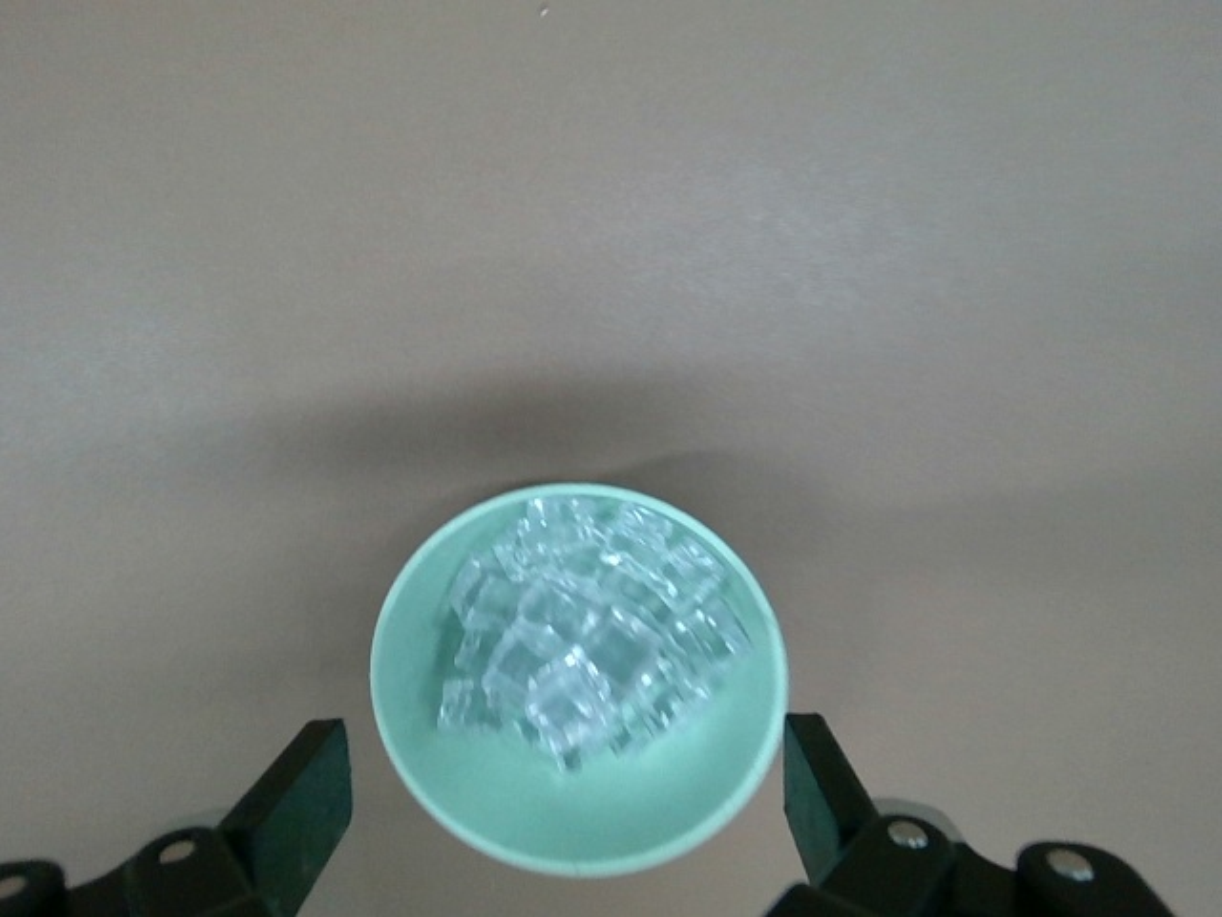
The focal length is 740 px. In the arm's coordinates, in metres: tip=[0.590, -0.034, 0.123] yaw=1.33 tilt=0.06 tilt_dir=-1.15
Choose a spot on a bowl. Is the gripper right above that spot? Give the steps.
Bowl: pixel (575, 839)
Going straight down, the gripper lands at: (594, 592)
Offset right in the picture ≈ -0.008 m
Offset up in the picture ≈ -0.084 m
Picture right, in the arm's axes = (cos(yaw), sin(yaw)) = (cos(1.33), sin(1.33)) = (0.238, 0.971)
Picture up, in the arm's axes = (-sin(yaw), cos(yaw)) = (-0.971, 0.238)
Move = offset right · picture right + offset up · picture up = -0.008 · (0.238, 0.971) + (-0.084) · (-0.971, 0.238) = (0.080, -0.028) m
Target = tip + move = (0.590, -0.034) + (0.080, -0.028) = (0.670, -0.062) m
Distance to move = √(0.080² + (-0.028)²) = 0.085 m
Lined up (within 0.02 m)? 0.085 ≥ 0.02, so no
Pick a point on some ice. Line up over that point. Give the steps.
Ice: pixel (583, 642)
Going straight down, the gripper lands at: (594, 592)
Offset right in the picture ≈ -0.005 m
Offset up in the picture ≈ -0.019 m
Picture right, in the arm's axes = (cos(yaw), sin(yaw)) = (cos(1.33), sin(1.33)) = (0.238, 0.971)
Picture up, in the arm's axes = (-sin(yaw), cos(yaw)) = (-0.971, 0.238)
Move = offset right · picture right + offset up · picture up = -0.005 · (0.238, 0.971) + (-0.019) · (-0.971, 0.238) = (0.017, -0.009) m
Target = tip + move = (0.590, -0.034) + (0.017, -0.009) = (0.607, -0.043) m
Distance to move = √(0.017² + (-0.009)²) = 0.019 m
Lined up already (within 0.02 m)? 0.019 < 0.02, so yes
